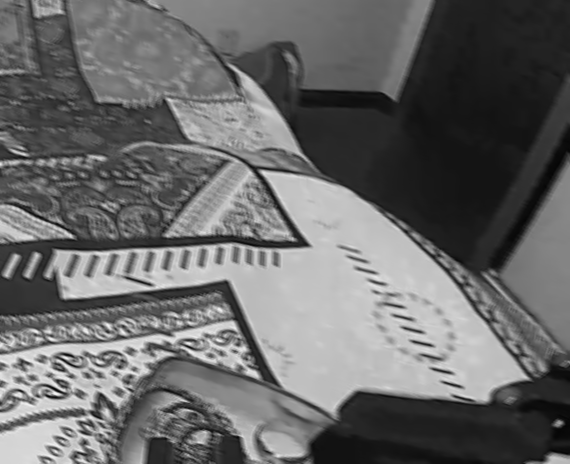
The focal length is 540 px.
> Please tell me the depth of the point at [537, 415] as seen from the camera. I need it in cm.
approximately 12.6 cm
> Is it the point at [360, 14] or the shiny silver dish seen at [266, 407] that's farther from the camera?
the point at [360, 14]
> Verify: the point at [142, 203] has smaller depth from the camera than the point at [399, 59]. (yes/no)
yes
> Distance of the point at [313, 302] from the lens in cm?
approximately 29.5 cm
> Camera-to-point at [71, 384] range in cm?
approximately 19.3 cm
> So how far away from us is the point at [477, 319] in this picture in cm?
approximately 33.3 cm
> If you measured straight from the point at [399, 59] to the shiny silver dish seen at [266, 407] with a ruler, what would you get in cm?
approximately 226.9 cm
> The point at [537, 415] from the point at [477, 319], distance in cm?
approximately 21.5 cm
